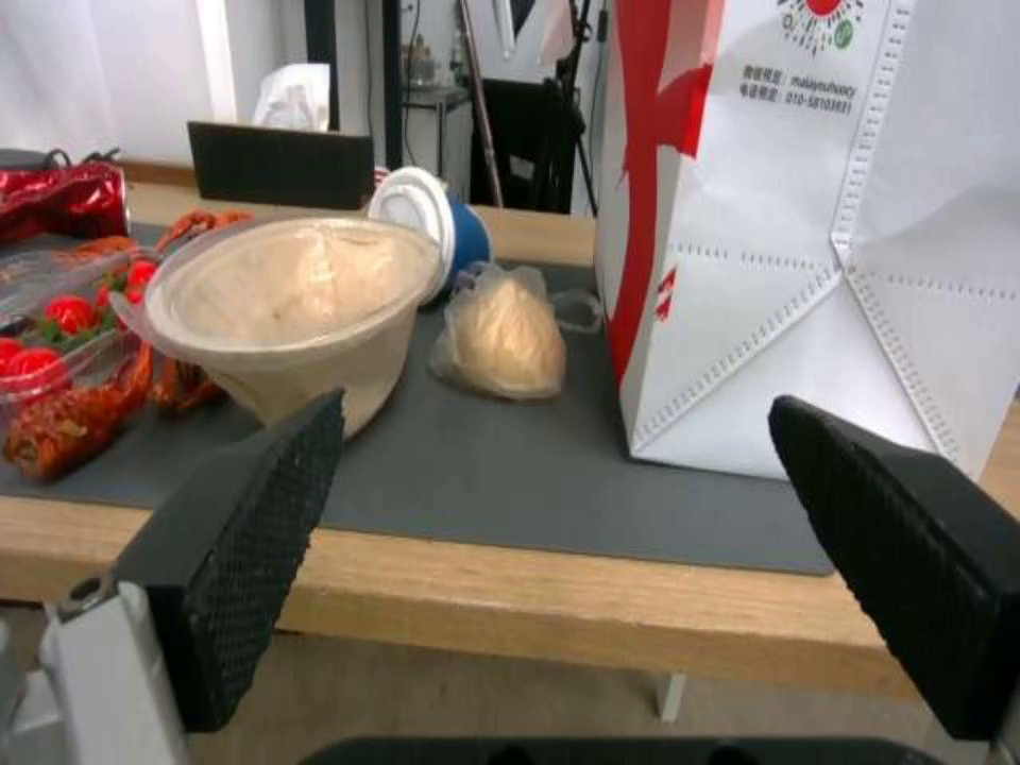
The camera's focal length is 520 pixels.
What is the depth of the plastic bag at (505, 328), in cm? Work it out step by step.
Real size ≈ 8.4 cm
Edge pixels: (445, 312), (564, 345)
Apparent size = √((564 - 445)² + (345 - 312)²) = 123 px
Distance from the camera = focal length × real size / apparent size = 520 × 8.4 / 123 = 35.5 cm
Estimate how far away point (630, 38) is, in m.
0.34
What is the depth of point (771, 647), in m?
0.21
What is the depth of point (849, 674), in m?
0.21
